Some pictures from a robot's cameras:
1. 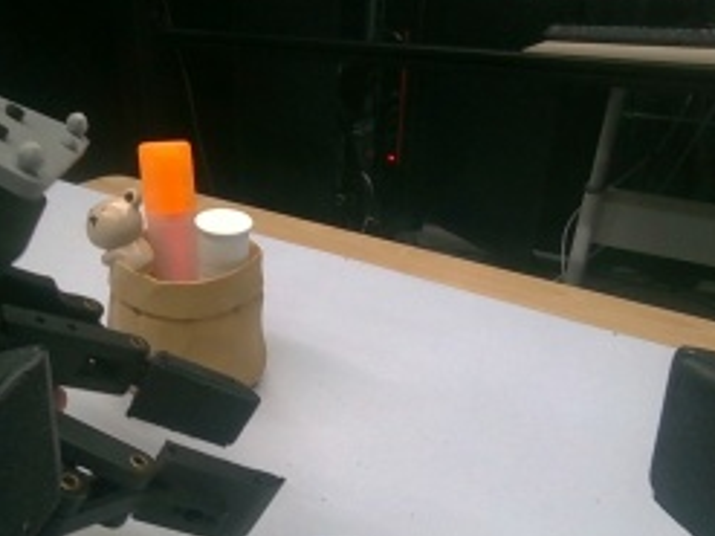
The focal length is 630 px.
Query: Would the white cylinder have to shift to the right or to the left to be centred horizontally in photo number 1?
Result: Right.
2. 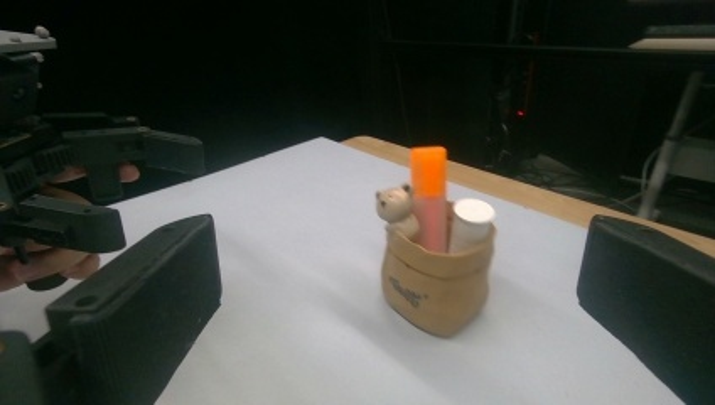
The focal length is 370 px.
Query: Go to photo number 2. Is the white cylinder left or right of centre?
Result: Right.
